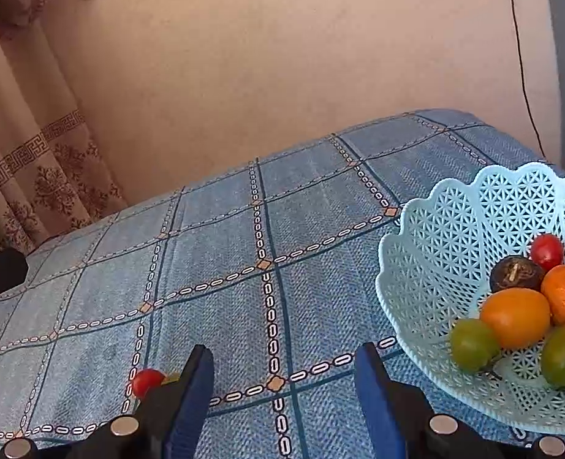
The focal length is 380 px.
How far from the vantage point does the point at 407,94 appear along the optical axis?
116.8 cm

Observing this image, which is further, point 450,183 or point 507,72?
point 507,72

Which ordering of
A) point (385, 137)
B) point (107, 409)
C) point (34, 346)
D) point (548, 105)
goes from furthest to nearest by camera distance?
point (548, 105) → point (385, 137) → point (34, 346) → point (107, 409)

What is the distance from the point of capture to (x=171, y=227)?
478mm

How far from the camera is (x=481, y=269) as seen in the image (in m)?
0.246

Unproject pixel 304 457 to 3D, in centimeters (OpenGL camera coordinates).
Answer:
(1.3, -13.0, -18.8)

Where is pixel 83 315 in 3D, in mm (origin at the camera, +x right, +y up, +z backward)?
(-220, -91, -367)

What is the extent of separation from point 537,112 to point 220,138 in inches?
48.38

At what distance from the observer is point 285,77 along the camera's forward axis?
1.118 m

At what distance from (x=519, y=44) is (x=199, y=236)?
135.2cm

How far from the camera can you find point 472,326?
176 millimetres

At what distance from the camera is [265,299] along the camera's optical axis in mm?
312

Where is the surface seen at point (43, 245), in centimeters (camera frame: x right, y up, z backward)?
(-45.5, -2.3, -61.7)

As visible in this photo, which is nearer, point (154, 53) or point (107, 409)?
point (107, 409)

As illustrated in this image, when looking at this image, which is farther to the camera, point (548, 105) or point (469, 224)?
point (548, 105)

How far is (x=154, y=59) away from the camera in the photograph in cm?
104.5

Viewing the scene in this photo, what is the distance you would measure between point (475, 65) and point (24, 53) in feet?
4.785

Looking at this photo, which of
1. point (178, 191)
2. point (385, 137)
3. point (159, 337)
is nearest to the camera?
point (159, 337)

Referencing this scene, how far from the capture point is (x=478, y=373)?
17.2 cm

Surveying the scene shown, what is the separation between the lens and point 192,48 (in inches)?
41.13

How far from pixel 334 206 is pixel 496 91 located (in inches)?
46.32

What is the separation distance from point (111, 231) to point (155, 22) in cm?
79.3

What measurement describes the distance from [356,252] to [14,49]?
1093 mm
